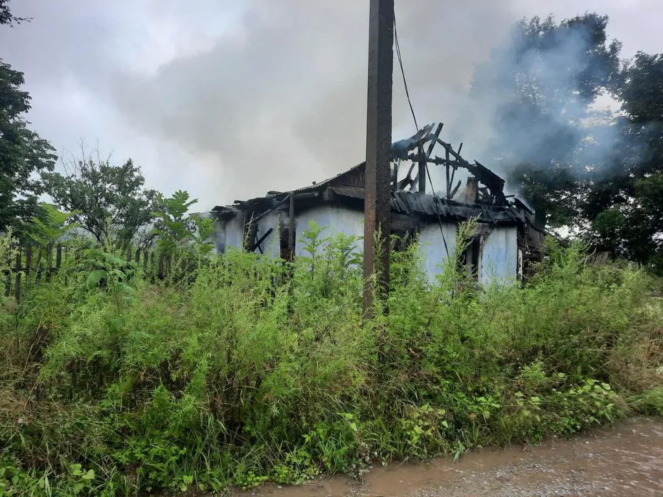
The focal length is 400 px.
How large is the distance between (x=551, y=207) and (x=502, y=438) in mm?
22443

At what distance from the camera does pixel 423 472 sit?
316cm

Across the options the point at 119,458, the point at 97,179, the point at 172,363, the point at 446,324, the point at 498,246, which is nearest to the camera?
the point at 119,458

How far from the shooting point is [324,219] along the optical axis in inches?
408

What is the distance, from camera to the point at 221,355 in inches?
115

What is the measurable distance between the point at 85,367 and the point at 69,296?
2.46ft

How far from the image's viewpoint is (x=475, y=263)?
513 inches

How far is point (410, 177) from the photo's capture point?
1389 cm

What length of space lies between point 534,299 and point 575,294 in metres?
0.47

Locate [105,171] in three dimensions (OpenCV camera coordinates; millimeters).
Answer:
(-10452, -3574, 18391)

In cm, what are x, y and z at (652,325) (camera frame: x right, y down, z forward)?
(480, 116, 595)

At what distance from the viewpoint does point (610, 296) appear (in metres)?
5.16

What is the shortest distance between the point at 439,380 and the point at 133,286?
3.10m

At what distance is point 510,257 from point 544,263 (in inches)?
247

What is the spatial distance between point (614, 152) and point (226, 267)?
23184 millimetres

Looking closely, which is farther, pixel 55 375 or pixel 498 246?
pixel 498 246

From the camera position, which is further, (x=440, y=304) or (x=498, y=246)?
(x=498, y=246)

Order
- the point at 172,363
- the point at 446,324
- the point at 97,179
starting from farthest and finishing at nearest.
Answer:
the point at 97,179 > the point at 446,324 > the point at 172,363

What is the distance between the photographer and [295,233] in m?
11.2

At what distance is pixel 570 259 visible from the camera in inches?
211

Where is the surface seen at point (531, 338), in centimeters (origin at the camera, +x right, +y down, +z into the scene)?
(225, 101, 446)

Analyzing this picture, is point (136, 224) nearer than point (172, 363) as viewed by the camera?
No

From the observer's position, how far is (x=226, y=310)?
120 inches
